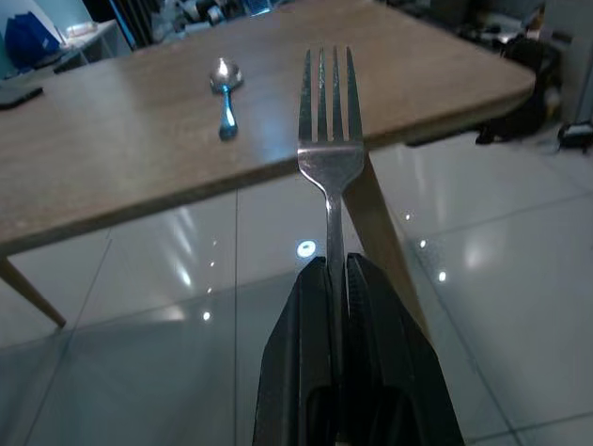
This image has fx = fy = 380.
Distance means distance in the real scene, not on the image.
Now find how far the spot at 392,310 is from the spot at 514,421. 90.8 cm
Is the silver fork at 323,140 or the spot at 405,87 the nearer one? the silver fork at 323,140
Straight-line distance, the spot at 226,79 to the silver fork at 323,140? 32.6 cm
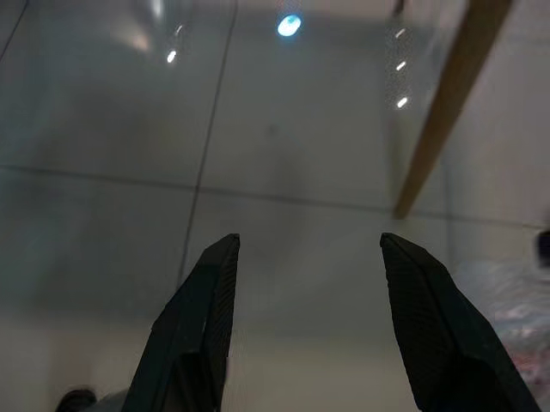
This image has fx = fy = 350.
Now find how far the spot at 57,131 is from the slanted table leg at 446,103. 85.9 cm
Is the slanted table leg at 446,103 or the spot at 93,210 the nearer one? the slanted table leg at 446,103
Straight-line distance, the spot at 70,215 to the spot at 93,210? 5.6 cm
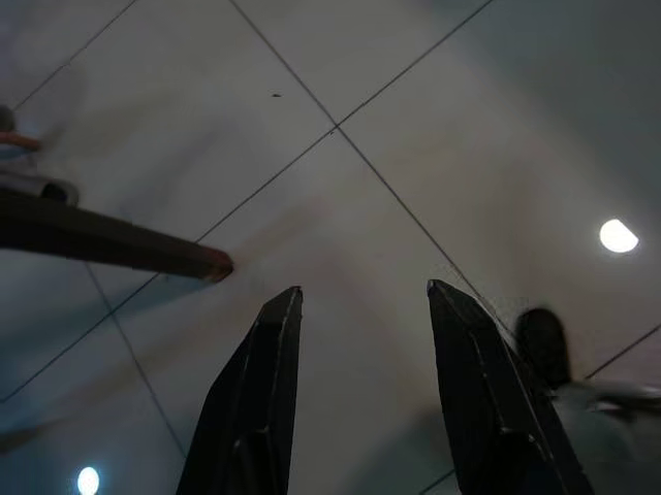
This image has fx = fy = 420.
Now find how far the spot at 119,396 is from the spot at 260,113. 64.3 cm
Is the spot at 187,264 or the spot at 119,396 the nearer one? the spot at 187,264
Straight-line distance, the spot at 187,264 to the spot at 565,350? 60.9 cm
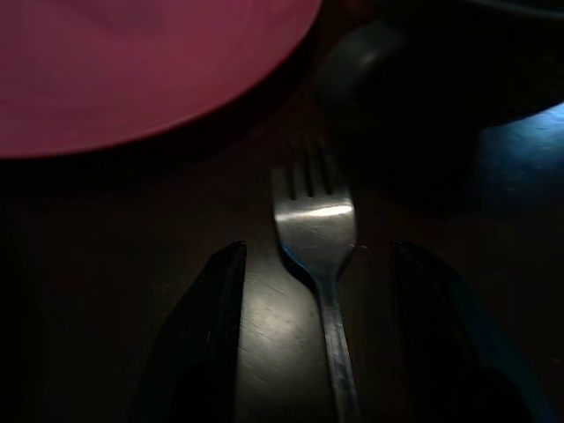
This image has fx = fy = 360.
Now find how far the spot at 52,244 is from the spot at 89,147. 3.5 cm
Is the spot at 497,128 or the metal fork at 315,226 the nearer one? the metal fork at 315,226
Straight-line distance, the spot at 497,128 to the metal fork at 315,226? 8.4 cm
